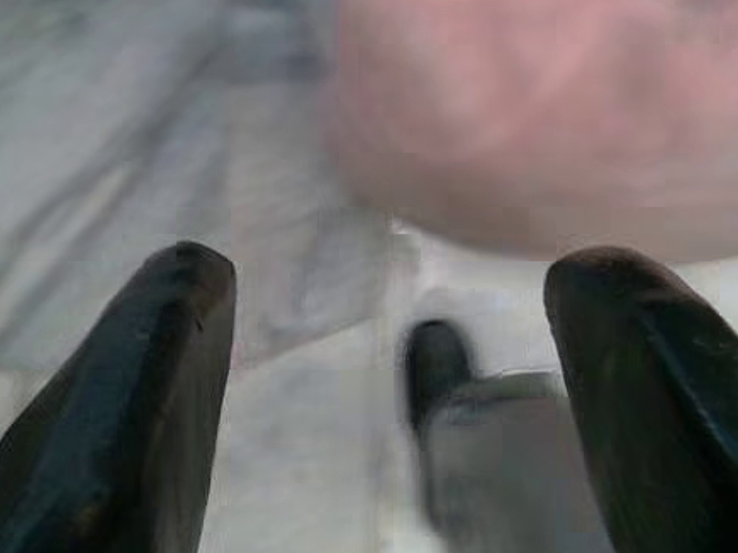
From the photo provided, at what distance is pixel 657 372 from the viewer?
70 millimetres

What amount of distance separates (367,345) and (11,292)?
358mm

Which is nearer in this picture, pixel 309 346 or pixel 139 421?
pixel 139 421

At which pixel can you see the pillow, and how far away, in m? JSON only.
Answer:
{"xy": [592, 82], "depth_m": 0.321}

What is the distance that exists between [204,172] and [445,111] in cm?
38.4

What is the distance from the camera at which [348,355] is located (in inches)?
25.69

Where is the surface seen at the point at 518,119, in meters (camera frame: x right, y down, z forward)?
(0.072, -0.076, 0.330)

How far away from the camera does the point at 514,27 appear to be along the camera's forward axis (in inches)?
12.21

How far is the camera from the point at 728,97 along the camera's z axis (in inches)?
12.80

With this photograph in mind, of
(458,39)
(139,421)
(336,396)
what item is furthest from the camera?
(336,396)

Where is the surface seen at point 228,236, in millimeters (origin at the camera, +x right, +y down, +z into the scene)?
(-136, -39, 654)

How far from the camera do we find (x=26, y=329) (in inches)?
26.28

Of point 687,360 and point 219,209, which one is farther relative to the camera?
point 219,209

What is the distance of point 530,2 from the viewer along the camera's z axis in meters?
0.310

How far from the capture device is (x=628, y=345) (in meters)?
0.077

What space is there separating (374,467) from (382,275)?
0.179 metres

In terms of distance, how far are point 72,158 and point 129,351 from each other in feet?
2.214

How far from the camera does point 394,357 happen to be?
65.1cm
